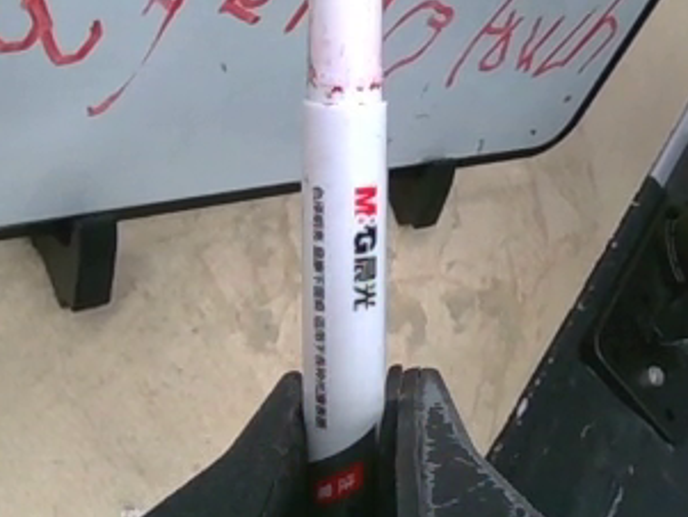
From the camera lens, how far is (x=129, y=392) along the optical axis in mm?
326

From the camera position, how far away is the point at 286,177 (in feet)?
1.15

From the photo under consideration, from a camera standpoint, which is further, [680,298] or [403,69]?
[680,298]

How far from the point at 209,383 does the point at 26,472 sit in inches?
2.64

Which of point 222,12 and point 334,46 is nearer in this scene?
point 334,46

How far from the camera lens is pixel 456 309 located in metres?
0.42

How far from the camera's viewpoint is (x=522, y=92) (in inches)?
15.45

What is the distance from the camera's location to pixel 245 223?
1.218ft

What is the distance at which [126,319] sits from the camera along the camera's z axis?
334 millimetres

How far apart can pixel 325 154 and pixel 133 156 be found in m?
0.20

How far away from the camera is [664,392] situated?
0.46 m

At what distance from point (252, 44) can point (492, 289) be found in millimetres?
185

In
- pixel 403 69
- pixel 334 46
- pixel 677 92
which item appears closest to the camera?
pixel 334 46

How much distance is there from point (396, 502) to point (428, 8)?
0.25 metres

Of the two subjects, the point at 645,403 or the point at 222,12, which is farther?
the point at 645,403

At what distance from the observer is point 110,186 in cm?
30.6

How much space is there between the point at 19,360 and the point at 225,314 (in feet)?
0.24

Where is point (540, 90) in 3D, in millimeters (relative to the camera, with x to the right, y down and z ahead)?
(81, -69, 398)

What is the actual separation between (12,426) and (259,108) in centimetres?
12.2

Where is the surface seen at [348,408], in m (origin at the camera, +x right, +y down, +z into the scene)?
(0.001, 0.017, 0.115)

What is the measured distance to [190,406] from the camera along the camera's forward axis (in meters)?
0.34

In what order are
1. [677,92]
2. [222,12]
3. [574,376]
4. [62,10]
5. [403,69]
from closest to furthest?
[62,10], [222,12], [403,69], [574,376], [677,92]

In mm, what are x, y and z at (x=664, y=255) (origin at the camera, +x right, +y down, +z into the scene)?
(163, -2, 489)
